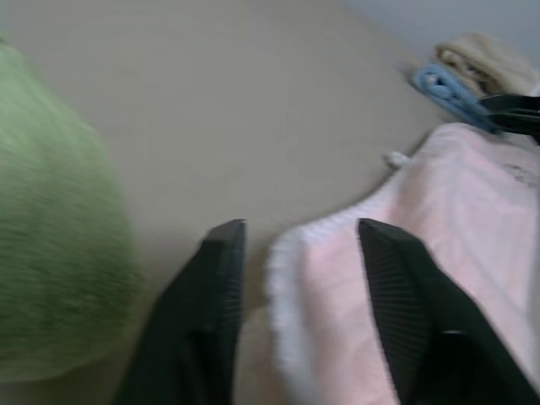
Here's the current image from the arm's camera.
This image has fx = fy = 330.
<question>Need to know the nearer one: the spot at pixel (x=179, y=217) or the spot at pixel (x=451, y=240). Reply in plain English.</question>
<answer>The spot at pixel (x=179, y=217), by the look of it.</answer>
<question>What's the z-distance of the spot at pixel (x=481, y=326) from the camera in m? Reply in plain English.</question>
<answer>That's 0.065 metres.</answer>
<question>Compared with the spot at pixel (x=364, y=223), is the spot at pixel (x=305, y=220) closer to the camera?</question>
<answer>no</answer>
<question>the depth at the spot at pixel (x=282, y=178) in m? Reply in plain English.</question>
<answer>0.194 metres or so.</answer>
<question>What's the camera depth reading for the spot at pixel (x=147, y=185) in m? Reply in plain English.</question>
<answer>Roughly 0.147 metres.</answer>
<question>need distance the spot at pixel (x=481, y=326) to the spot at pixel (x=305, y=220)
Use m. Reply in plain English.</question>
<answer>It comes to 0.113 metres.</answer>
